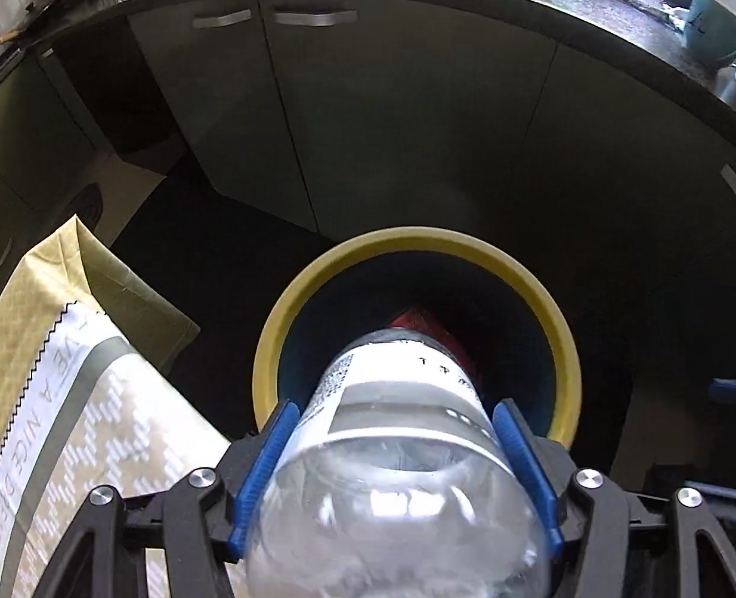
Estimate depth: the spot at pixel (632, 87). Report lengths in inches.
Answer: 10.2 in
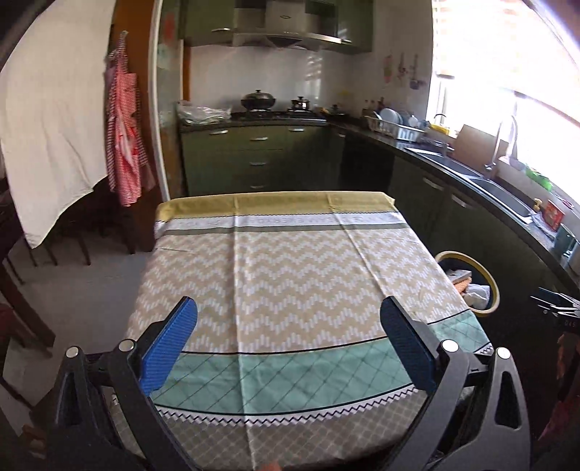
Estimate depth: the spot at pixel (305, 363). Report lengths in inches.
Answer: 9.9 in
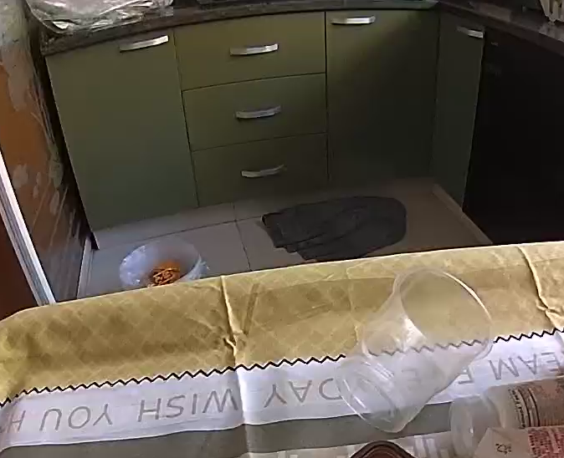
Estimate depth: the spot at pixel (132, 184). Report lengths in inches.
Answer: 68.3 in
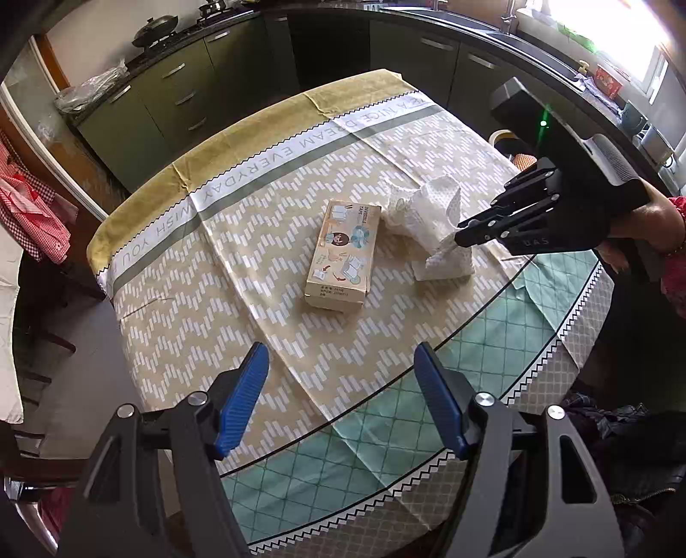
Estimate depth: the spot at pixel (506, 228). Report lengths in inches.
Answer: 6.9 in
